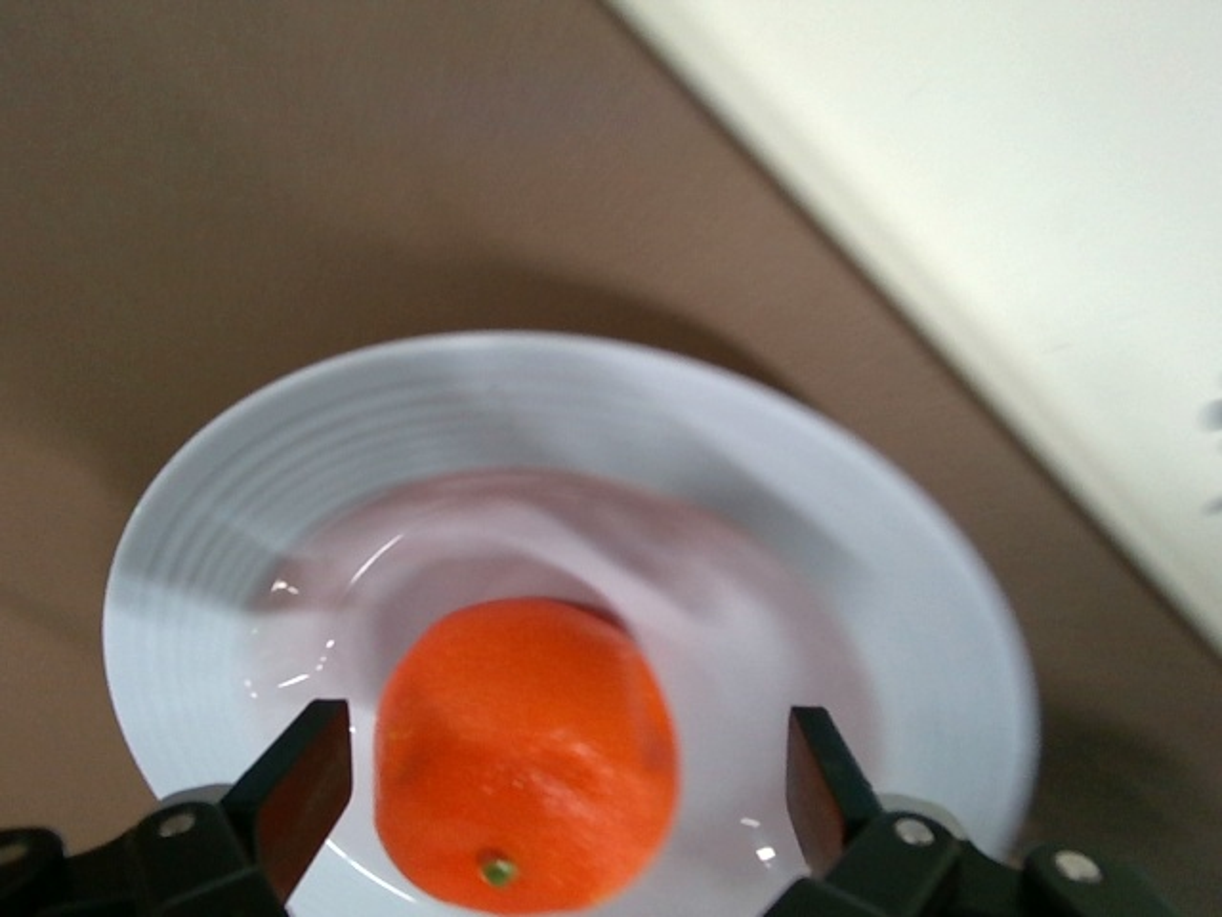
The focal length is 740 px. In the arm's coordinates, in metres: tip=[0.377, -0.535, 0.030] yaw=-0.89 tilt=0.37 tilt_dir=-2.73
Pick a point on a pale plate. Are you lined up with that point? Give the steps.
Pale plate: pixel (575, 411)
Where the gripper would land: (570, 746)
Error right in the image ≈ 0.002 m
Error up in the image ≈ 0.076 m
Image right, in the arm's axes = (cos(yaw), sin(yaw)) = (cos(-0.89), sin(-0.89)) = (0.629, -0.777)
Image up, in the arm's axes = (-sin(yaw), cos(yaw)) = (0.777, 0.629)
Move = error right × image right + error up × image up = 0.002 × (0.629, -0.777) + 0.076 × (0.777, 0.629) = (0.060, 0.046) m
Goal = tip + move = (0.377, -0.535) + (0.060, 0.046) = (0.437, -0.489) m
Distance to move = √(0.060² + 0.046²) = 0.076 m
Lined up (within 0.02 m)? 0.076 ≥ 0.02, so no
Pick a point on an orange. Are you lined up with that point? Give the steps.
Orange: pixel (526, 753)
Where the gripper would land: (570, 746)
Error right in the image ≈ -0.007 m
Error up in the image ≈ 0.012 m
Image right, in the arm's axes = (cos(yaw), sin(yaw)) = (cos(-0.89), sin(-0.89)) = (0.629, -0.777)
Image up, in the arm's axes = (-sin(yaw), cos(yaw)) = (0.777, 0.629)
Move = error right × image right + error up × image up = -0.007 × (0.629, -0.777) + 0.012 × (0.777, 0.629) = (0.005, 0.013) m
Goal = tip + move = (0.377, -0.535) + (0.005, 0.013) = (0.382, -0.522) m
Distance to move = √(0.005² + 0.013²) = 0.014 m
Lined up (within 0.02 m)? 0.014 < 0.02, so yes
